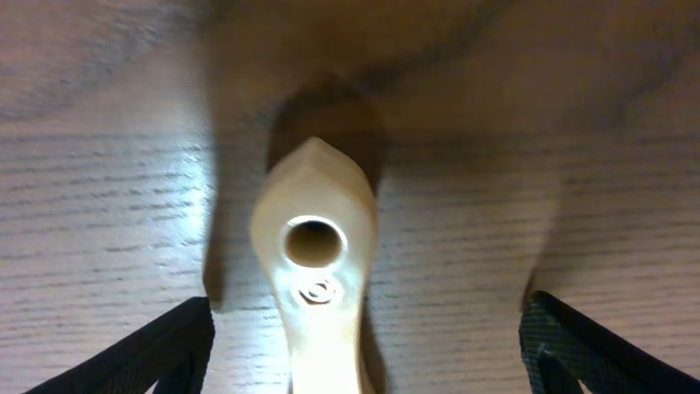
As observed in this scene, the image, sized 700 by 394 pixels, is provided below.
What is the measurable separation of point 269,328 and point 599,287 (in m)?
0.092

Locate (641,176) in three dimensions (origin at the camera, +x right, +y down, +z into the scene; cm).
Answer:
(6.6, -0.4, 7.9)

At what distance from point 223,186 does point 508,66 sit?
65 millimetres

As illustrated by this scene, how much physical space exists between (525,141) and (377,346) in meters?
0.071

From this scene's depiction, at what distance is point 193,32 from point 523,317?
0.309ft

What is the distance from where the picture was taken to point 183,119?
74mm

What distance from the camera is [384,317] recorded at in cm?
10.1

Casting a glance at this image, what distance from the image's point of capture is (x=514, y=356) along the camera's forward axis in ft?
0.354

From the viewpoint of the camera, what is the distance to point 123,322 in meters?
0.104

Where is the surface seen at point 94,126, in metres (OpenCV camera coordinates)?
(-0.054, -0.015, 0.075)

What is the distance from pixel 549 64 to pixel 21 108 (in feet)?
0.352

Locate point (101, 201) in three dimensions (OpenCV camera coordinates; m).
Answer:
(-0.059, 0.002, 0.084)

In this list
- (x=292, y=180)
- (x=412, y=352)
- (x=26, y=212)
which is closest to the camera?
(x=292, y=180)

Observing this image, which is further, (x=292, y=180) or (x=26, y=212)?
(x=26, y=212)

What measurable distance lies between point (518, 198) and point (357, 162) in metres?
0.039

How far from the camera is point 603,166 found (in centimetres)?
7.8

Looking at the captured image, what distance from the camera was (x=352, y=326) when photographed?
8.0 centimetres

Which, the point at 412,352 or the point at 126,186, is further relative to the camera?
the point at 412,352

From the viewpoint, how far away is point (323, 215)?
0.217ft

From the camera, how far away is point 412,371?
0.368 ft

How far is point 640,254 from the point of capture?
0.292ft

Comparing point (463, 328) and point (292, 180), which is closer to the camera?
point (292, 180)

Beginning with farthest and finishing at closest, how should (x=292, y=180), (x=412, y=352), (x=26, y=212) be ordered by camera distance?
(x=412, y=352)
(x=26, y=212)
(x=292, y=180)
